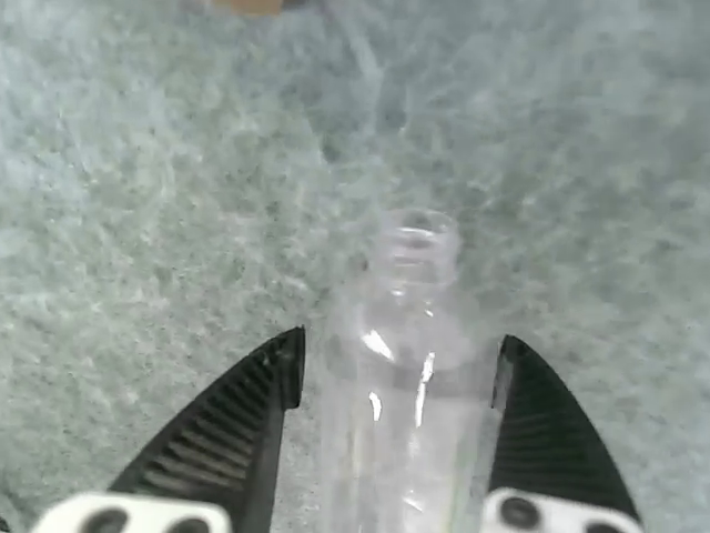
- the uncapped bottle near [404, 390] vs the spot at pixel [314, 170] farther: The uncapped bottle near [404, 390].
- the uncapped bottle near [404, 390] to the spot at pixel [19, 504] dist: 5.9 in.
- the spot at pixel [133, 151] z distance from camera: 5.0 in.
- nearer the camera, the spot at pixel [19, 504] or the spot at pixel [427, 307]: The spot at pixel [427, 307].
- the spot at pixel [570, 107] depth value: 4.6 in.
